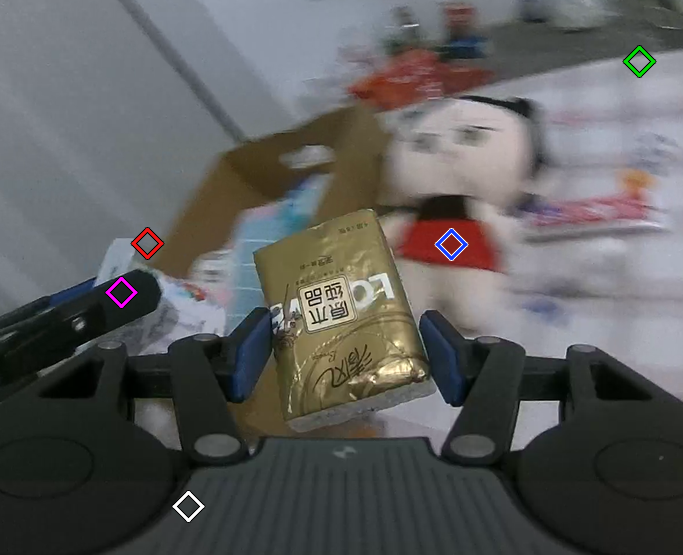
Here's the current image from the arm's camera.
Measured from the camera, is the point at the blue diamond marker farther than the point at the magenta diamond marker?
Yep
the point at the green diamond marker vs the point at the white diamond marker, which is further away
The point at the green diamond marker
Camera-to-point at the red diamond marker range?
~134.1 centimetres
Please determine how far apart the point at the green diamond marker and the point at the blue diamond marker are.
~36.9 centimetres
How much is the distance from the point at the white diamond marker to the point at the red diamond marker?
~143.7 centimetres
